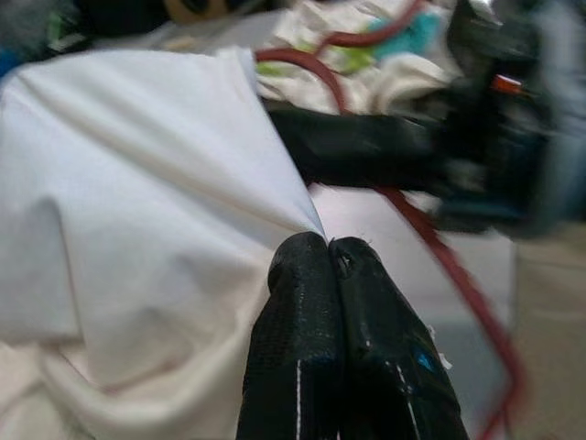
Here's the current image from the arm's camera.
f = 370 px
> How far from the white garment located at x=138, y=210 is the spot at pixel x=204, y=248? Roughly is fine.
22 mm
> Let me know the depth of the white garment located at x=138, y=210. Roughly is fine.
104 mm
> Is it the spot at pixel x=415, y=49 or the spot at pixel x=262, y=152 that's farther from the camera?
the spot at pixel x=415, y=49
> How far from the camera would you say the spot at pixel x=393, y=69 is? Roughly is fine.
424 mm
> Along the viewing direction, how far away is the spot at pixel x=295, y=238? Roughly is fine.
90 mm
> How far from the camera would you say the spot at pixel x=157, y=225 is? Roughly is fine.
103 mm
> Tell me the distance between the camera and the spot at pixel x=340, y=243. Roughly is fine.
88 mm
